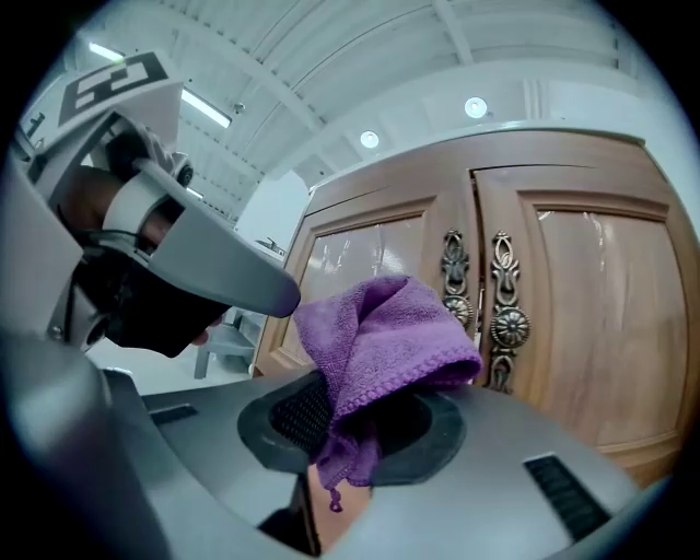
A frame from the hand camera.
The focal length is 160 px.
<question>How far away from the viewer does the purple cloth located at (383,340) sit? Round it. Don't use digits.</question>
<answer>Three inches</answer>
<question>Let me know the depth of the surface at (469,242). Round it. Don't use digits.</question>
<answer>Four inches</answer>
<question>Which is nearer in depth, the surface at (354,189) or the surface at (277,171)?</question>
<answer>The surface at (354,189)</answer>
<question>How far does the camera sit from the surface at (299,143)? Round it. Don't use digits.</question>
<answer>Eighty-four inches</answer>
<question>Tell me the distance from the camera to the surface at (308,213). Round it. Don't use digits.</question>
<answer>Twelve inches</answer>
